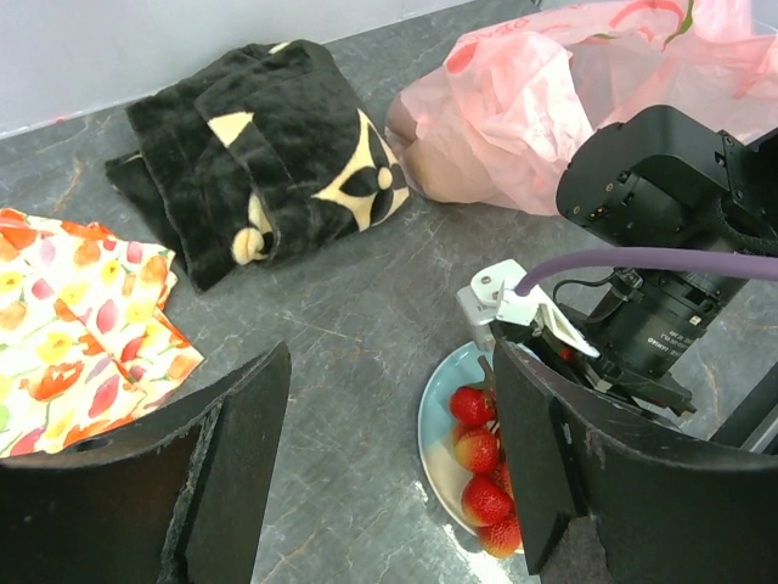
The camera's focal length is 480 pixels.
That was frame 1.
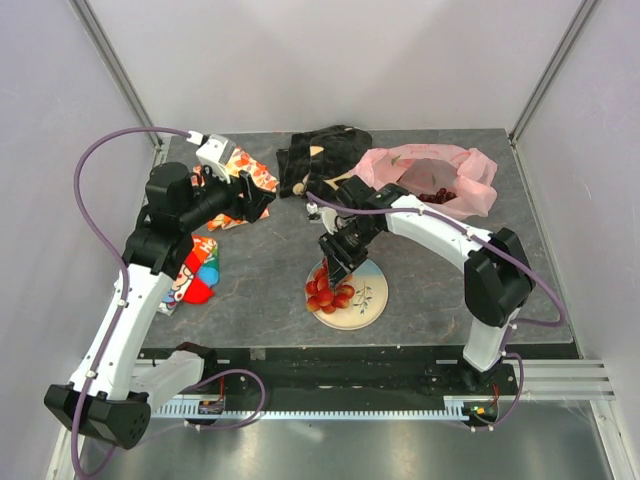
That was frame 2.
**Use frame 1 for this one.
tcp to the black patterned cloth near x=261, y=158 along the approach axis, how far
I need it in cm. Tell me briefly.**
Around 32.6 cm forward.

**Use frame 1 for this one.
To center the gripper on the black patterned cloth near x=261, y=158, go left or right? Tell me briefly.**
Left, I think.

